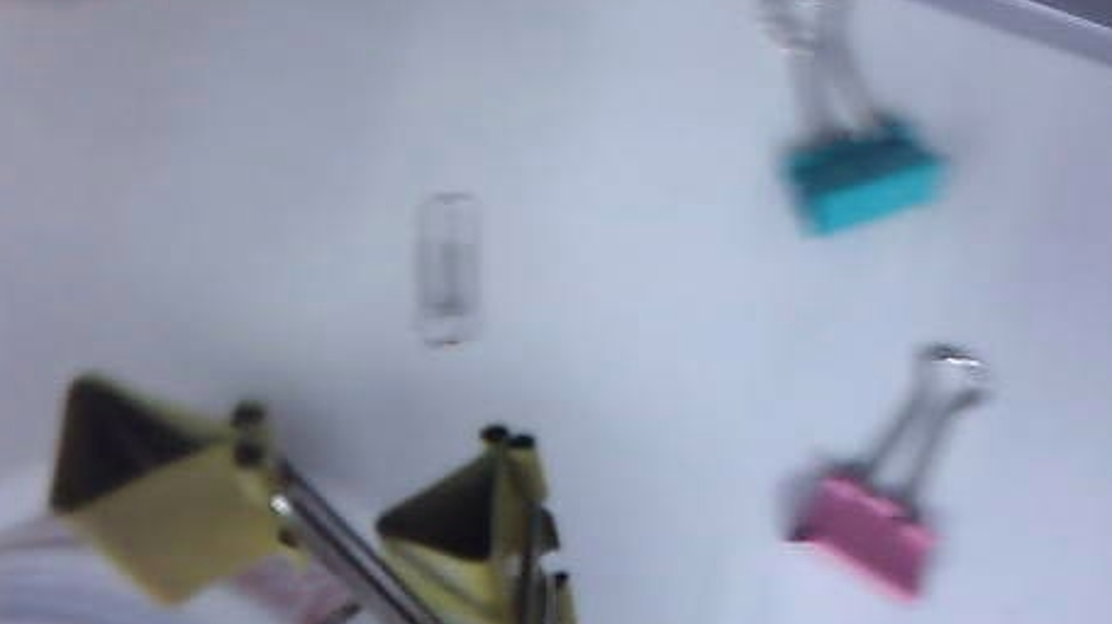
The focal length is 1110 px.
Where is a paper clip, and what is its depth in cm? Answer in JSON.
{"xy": [445, 259], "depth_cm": 20.9}
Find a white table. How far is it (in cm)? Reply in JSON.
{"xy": [666, 325], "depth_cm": 21.5}
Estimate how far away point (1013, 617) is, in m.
0.227
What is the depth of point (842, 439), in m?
0.220
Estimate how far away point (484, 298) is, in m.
0.210
